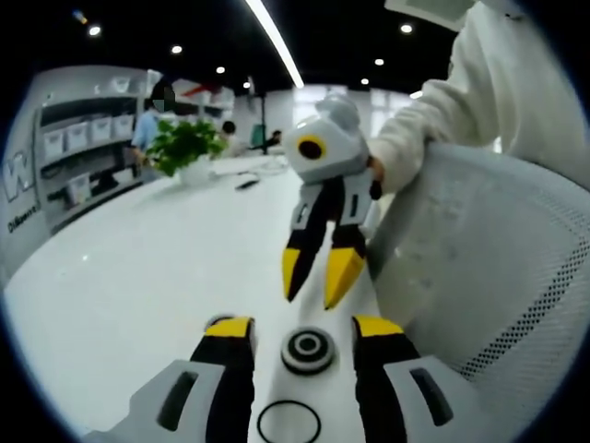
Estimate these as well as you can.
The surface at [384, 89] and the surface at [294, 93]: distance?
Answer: 242.4 centimetres.
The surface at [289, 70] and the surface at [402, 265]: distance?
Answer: 444.0 centimetres.
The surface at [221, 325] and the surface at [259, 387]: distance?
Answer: 7.2 centimetres.
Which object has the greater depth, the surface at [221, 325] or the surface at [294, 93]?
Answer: The surface at [294, 93].
